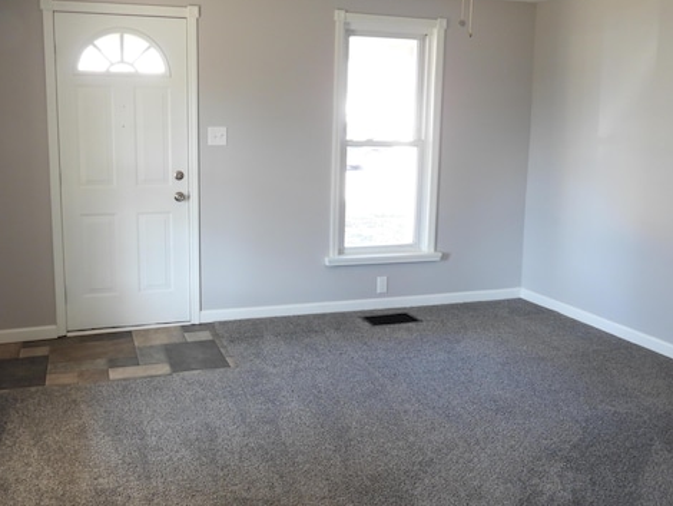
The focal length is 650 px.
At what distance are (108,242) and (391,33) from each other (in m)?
2.43

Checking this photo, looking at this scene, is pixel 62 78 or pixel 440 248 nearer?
pixel 62 78

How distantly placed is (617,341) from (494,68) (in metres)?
2.12

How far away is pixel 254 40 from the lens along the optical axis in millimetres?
4146

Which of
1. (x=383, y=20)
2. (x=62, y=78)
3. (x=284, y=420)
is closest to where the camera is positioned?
(x=284, y=420)

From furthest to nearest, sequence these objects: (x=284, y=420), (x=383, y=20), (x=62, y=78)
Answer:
(x=383, y=20)
(x=62, y=78)
(x=284, y=420)

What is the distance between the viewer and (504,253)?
5.19 m

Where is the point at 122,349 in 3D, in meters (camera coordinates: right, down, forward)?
(-1.29, 0.58, 3.87)

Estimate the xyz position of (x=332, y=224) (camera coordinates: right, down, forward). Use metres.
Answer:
(-0.03, -0.21, 4.61)

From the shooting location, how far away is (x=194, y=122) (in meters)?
4.09

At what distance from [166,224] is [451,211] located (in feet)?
6.98

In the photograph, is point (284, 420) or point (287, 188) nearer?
point (284, 420)

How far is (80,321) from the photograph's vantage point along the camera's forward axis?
4.10 metres

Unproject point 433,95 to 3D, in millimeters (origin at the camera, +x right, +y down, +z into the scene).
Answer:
(700, -1146, 4696)

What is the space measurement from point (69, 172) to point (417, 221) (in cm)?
250

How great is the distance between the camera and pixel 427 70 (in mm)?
4700

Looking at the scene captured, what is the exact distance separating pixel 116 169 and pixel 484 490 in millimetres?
2820

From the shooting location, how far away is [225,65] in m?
4.10

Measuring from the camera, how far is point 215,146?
165 inches

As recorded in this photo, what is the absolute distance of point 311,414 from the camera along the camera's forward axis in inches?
122

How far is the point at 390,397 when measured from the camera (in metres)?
3.34

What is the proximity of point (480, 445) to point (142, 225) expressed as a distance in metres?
2.46
